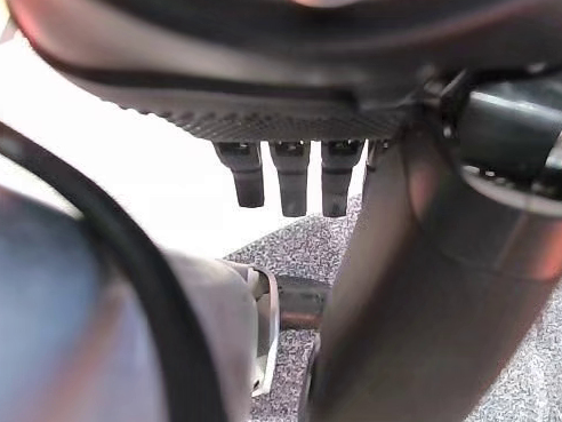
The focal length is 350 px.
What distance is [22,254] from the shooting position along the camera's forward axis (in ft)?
0.379

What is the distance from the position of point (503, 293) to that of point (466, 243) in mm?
13

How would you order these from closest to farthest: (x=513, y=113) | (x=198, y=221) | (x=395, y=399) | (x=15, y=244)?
(x=513, y=113) < (x=395, y=399) < (x=15, y=244) < (x=198, y=221)

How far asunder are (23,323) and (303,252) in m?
0.414

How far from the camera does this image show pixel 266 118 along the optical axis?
72mm

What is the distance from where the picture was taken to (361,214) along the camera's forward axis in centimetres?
8.3

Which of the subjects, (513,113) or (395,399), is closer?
(513,113)

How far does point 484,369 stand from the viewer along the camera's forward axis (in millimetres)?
68

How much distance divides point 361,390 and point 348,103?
0.065 metres

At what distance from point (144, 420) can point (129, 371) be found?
0.021 m

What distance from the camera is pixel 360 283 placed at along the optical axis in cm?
7.6

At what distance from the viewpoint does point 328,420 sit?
0.292 ft

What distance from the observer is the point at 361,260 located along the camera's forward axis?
7.7 cm

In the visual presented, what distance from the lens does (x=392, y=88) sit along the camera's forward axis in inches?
2.36

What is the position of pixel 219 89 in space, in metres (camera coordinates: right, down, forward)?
(-0.011, -0.021, 0.064)

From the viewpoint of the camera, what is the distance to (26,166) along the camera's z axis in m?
0.143

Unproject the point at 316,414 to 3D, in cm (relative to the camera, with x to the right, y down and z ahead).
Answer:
(1.0, 5.6, 9.2)

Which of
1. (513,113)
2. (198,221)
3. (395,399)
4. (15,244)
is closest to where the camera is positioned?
(513,113)

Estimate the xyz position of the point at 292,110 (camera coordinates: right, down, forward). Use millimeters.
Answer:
(3, -19, 68)

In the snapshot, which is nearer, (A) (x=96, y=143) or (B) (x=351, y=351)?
(B) (x=351, y=351)

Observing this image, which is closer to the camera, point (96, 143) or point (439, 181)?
point (439, 181)

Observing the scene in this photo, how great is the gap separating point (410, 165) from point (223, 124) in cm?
4.1
